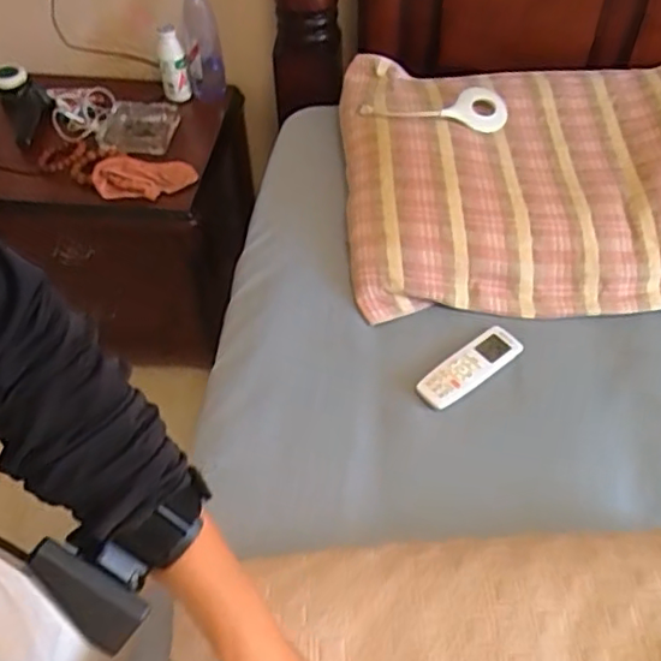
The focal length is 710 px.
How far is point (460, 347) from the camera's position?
96.7 cm

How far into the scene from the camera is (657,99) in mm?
1073

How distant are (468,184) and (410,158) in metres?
0.094

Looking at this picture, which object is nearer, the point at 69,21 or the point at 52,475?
the point at 52,475

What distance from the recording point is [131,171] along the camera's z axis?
1.236 metres

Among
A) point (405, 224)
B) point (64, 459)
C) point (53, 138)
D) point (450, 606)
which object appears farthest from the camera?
point (53, 138)

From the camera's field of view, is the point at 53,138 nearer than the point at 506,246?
No

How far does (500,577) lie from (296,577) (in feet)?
0.633

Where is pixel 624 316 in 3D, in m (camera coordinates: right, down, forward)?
(0.411, -0.019, 0.969)

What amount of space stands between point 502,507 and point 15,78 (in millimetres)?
1196

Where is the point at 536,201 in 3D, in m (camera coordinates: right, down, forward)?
(0.297, -0.186, 1.001)

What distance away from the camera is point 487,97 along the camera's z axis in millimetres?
1100

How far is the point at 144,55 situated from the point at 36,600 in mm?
1127

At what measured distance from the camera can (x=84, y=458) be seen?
1.256ft

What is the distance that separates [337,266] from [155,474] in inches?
26.85

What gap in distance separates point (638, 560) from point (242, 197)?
109.4 centimetres

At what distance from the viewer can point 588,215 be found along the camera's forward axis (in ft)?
3.215

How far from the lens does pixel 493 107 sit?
110.3cm

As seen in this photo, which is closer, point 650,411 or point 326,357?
point 650,411

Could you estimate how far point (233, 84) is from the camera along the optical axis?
4.702 feet

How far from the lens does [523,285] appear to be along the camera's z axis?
38.92 inches

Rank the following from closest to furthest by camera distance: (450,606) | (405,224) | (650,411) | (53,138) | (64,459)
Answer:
(64,459)
(450,606)
(650,411)
(405,224)
(53,138)

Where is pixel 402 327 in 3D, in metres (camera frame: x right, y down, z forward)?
(0.100, -0.005, 0.992)
